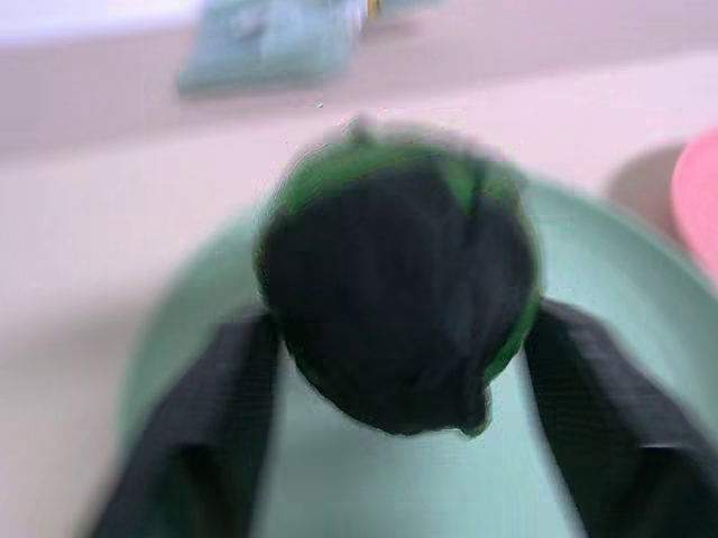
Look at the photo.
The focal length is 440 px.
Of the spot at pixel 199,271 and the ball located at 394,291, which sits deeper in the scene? the spot at pixel 199,271
